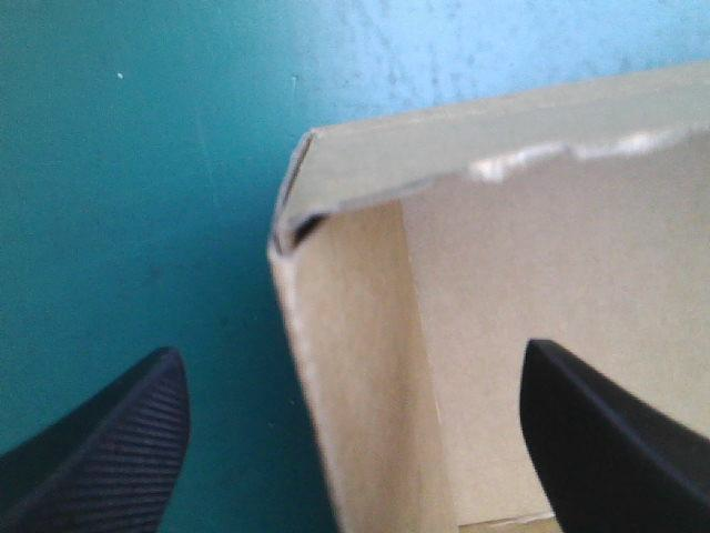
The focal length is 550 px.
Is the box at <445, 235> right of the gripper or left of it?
Right.
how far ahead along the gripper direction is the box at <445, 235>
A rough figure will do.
About 0.11 m.
